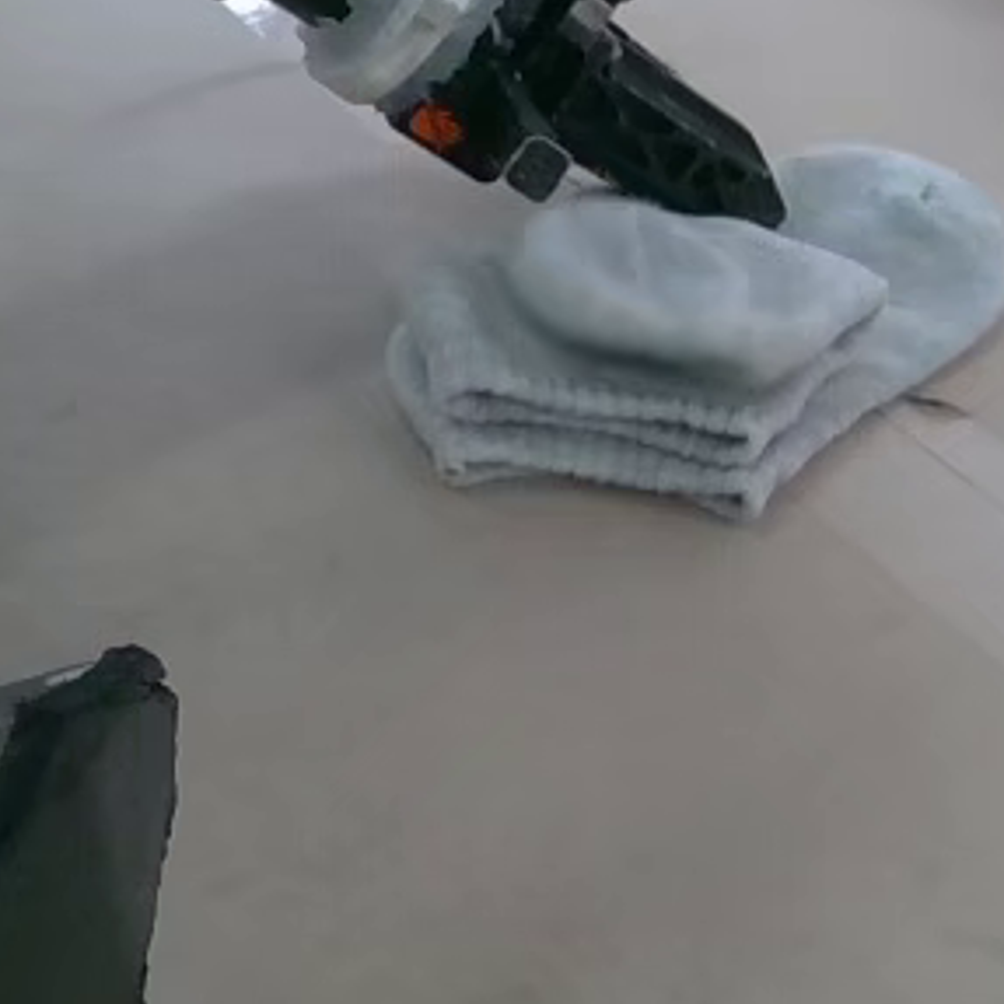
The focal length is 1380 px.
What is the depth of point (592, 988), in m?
0.200
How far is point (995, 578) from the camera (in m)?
0.278
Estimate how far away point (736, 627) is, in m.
0.261
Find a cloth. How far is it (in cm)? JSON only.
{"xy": [645, 351], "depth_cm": 27.8}
